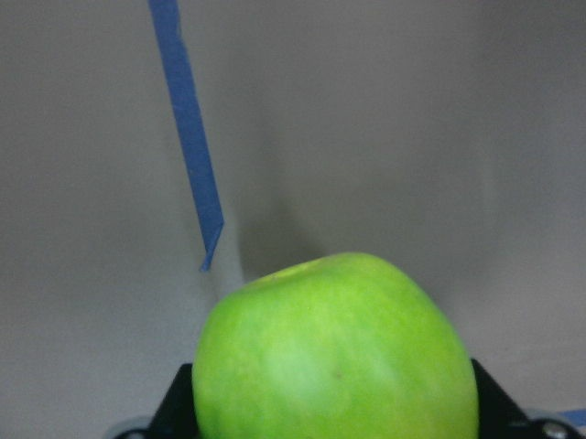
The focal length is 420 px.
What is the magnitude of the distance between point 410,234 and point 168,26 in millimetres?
117

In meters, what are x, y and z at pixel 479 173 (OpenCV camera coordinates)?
(0.068, -0.016, 0.160)

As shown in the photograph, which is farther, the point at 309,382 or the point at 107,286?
the point at 107,286

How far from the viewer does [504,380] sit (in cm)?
18.6

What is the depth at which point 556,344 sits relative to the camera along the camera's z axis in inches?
7.10

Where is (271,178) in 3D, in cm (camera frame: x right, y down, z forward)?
(-1.0, -1.4, 16.2)

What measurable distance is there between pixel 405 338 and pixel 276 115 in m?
0.089

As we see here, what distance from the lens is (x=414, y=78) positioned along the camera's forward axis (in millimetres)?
151

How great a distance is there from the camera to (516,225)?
0.544 ft

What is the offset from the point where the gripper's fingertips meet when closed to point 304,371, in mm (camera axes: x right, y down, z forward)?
(-9, -12, -30)

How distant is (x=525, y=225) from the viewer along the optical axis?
16.6 centimetres

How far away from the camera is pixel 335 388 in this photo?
12.7 cm

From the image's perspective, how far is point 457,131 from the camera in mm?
156

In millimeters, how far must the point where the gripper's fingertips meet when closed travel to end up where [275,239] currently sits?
56

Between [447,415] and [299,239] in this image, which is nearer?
[447,415]

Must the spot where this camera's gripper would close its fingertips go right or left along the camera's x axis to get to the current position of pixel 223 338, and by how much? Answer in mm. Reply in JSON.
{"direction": "left", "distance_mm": 35}

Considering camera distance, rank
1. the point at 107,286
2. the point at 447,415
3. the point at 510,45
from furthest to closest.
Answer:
the point at 107,286 → the point at 510,45 → the point at 447,415

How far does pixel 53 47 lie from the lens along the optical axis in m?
0.149

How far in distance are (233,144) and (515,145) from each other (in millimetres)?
105

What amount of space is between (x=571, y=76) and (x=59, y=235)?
20.2cm

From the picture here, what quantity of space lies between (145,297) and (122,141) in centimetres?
6.5

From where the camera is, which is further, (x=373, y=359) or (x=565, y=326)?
(x=565, y=326)

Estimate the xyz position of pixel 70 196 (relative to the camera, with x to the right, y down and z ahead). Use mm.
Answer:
(-89, -8, 165)

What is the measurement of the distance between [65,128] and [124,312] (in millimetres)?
78

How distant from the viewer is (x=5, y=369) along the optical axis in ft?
0.616

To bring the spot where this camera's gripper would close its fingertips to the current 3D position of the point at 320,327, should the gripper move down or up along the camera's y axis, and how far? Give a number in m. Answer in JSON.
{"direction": "up", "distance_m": 0.024}

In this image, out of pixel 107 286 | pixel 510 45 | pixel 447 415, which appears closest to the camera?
pixel 447 415
